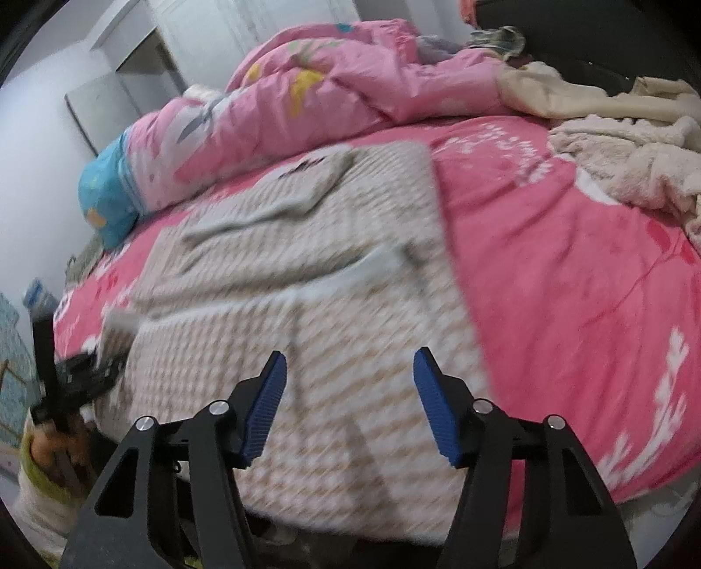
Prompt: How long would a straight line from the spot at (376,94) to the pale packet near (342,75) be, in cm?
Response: not in this picture

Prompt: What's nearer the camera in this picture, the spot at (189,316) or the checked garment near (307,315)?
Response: the checked garment near (307,315)

